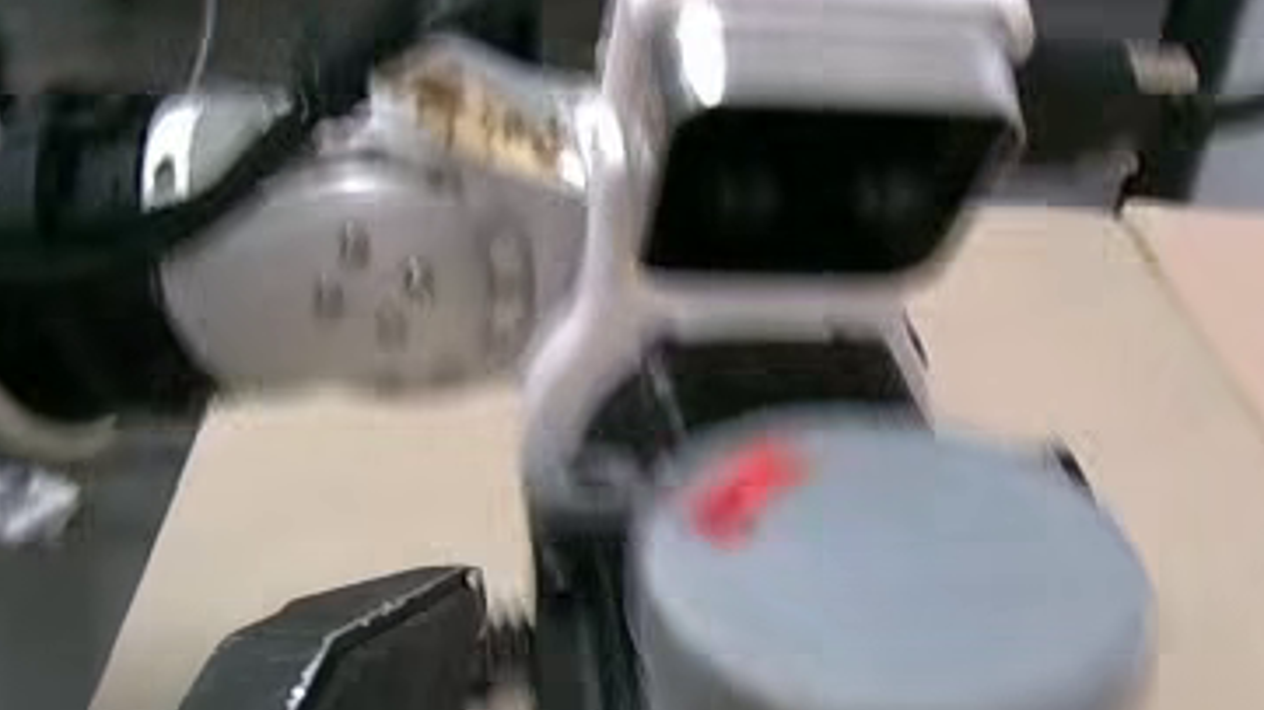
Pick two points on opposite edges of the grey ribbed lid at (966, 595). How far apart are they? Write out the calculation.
Real size ≈ 4.3 cm
Opposite edges: (634, 566), (1147, 612)
Size in pixels = √((1147 - 634)² + (612 - 566)²) = 515 px
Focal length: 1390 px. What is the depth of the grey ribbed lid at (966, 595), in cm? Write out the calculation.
Distance = focal length · real size / size in pixels = 1390 · 4.3 / 515 = 11.6 cm
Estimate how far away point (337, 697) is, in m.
0.074
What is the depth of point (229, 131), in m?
0.253
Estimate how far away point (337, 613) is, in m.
0.082
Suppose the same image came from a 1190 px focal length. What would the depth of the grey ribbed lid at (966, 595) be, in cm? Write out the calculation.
Distance = focal length · real size / size in pixels = 1190 · 4.3 / 515 = 9.9 cm
